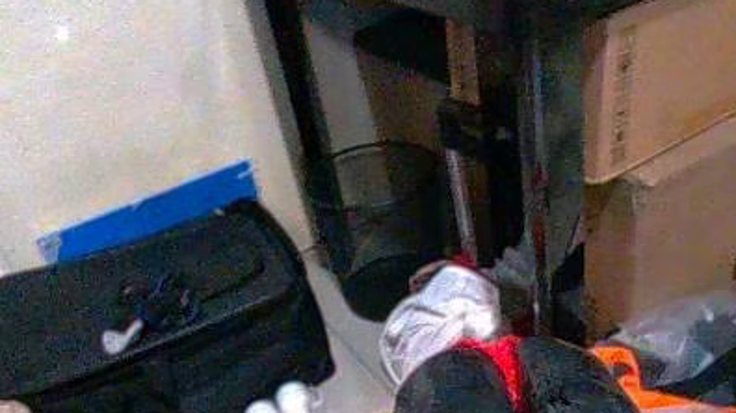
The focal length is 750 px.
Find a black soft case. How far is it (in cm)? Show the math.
Pixel: (158, 332)
Edge pixels: (0, 399), (314, 302)
Size in the image = sqrt((314 - 0)^2 + (399 - 302)^2) = 329 px
Physical size ≈ 45.1 cm
Depth = focal length * physical size / size in the image = 750 * 45.1 / 329 = 102.8 cm
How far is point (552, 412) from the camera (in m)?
0.076
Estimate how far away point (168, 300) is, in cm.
110.8
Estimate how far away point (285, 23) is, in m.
1.233
